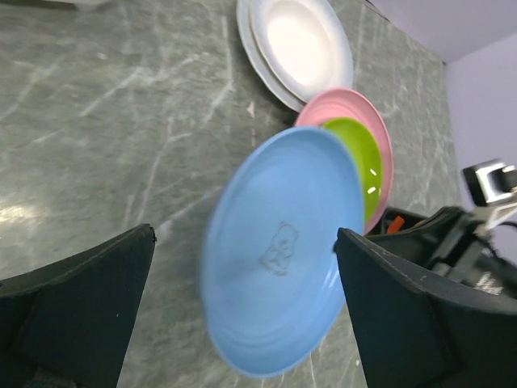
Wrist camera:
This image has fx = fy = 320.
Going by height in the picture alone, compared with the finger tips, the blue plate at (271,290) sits lower.
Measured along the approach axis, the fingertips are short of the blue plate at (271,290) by 2.7 centimetres.
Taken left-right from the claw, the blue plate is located 1.8 centimetres right.
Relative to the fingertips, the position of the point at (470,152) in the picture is higher.
